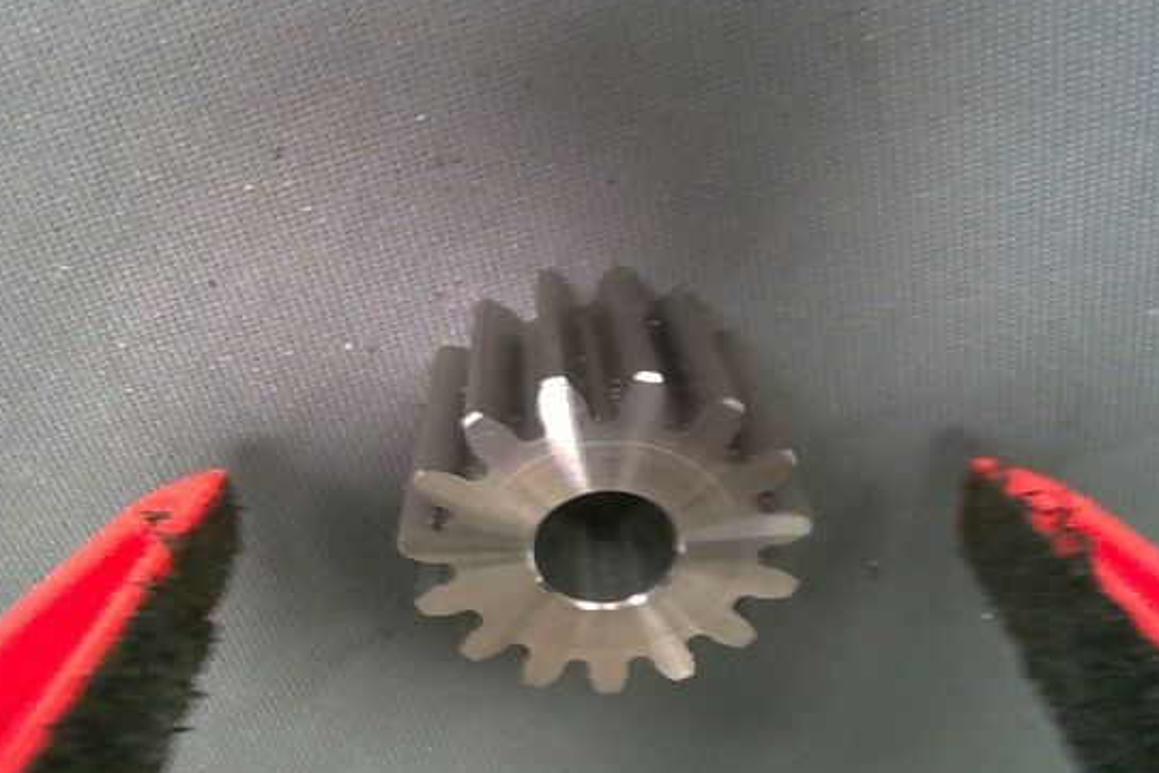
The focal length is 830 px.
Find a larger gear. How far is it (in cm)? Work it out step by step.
Pixel: (625, 477)
Opposite edges: (421, 443), (809, 528)
Apparent size = √((809 - 421)² + (528 - 443)²) = 397 px
Real size ≈ 4.0 cm
Depth = focal length · real size / apparent size = 830 · 4.0 / 397 = 8.4 cm
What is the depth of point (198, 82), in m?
0.09
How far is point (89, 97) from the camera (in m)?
0.09
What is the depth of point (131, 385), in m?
0.10
